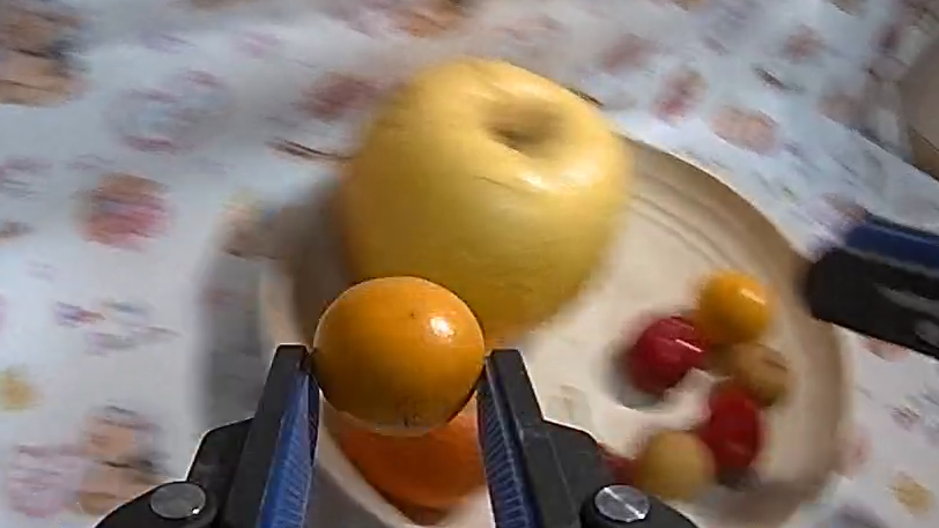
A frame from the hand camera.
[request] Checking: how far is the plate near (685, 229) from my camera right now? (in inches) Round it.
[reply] 11 in
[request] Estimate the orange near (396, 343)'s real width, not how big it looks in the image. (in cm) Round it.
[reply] 3 cm
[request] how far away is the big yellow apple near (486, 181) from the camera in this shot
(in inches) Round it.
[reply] 7 in
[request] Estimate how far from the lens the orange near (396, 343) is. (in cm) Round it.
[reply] 11 cm
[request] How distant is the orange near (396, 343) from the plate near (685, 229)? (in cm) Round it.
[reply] 21 cm
